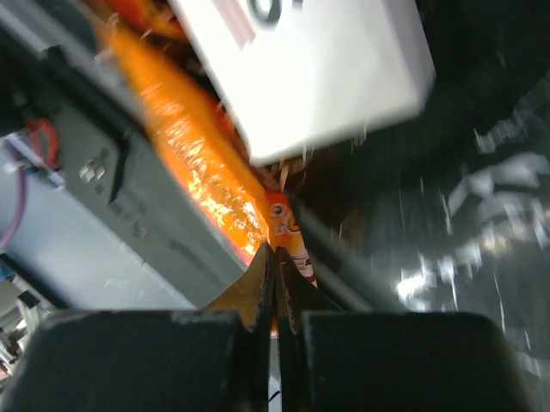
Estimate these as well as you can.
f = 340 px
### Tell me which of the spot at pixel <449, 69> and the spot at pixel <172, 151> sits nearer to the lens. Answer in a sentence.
When the spot at pixel <449, 69> and the spot at pixel <172, 151> are compared by distance to the camera, the closer is the spot at pixel <449, 69>.

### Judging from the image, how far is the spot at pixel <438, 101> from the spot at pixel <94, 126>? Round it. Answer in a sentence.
Measured point to point, the spot at pixel <438, 101> and the spot at pixel <94, 126> are 0.19m apart.

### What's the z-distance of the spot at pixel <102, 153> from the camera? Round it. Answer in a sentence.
The depth of the spot at pixel <102, 153> is 0.22m.

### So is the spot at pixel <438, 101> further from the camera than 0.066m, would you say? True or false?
true

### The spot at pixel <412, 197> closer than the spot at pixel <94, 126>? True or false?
true

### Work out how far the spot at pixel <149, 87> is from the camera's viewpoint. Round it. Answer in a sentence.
The distance from the camera to the spot at pixel <149, 87> is 0.14m.

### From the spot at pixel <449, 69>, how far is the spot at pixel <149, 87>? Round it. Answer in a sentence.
As the crow flies, the spot at pixel <449, 69> to the spot at pixel <149, 87> is 0.12m.

